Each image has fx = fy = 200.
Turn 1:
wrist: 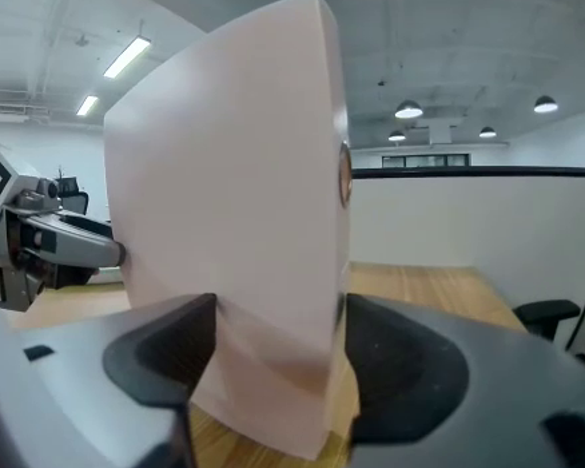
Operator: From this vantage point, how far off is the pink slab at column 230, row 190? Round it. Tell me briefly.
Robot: Around 0.08 m.
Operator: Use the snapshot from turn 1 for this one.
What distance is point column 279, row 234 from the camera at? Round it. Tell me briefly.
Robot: 0.08 m or so.
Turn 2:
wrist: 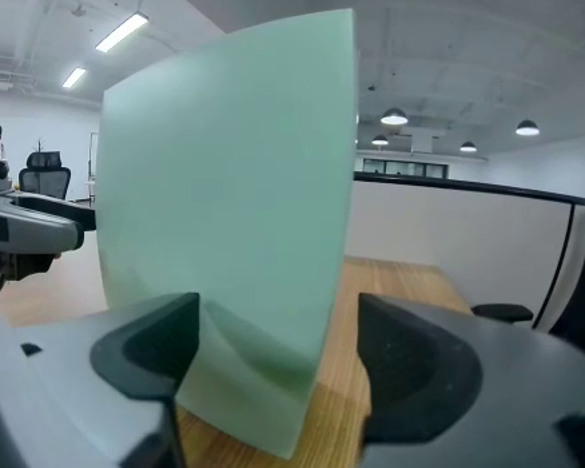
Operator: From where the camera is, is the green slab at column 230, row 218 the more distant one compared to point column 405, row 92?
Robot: Nope
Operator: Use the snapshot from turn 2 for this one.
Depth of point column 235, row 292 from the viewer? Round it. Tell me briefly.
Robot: Approximately 0.09 m.
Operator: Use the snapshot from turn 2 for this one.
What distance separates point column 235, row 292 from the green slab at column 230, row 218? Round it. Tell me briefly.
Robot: Approximately 0.03 m.
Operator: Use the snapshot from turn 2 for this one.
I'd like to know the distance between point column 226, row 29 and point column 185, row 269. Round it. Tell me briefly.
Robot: My estimate is 1.89 m.
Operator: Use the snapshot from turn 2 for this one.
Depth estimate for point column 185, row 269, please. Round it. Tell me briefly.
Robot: It's roughly 0.10 m from the lens.
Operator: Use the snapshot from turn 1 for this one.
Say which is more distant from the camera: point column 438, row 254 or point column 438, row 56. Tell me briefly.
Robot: The more distant is point column 438, row 56.
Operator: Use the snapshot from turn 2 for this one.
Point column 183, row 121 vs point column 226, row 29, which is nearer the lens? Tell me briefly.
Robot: Point column 183, row 121 sits closer.
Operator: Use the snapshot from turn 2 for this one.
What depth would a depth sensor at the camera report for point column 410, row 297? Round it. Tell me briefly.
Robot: 0.41 m.
